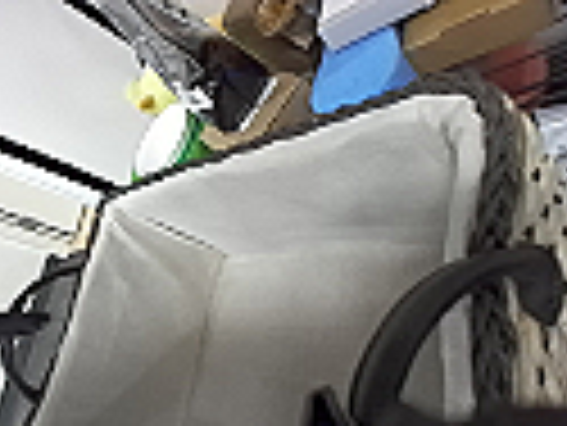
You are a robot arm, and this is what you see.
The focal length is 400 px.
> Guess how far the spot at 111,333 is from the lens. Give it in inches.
14.5 in.
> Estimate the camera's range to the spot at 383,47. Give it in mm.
About 383 mm from the camera.
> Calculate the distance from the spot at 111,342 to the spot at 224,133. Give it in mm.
Somewhere around 263 mm.
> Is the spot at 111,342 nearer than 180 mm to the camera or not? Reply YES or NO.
NO
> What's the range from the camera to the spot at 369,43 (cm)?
39.8 cm, roughly.
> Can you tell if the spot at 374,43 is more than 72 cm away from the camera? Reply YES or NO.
NO
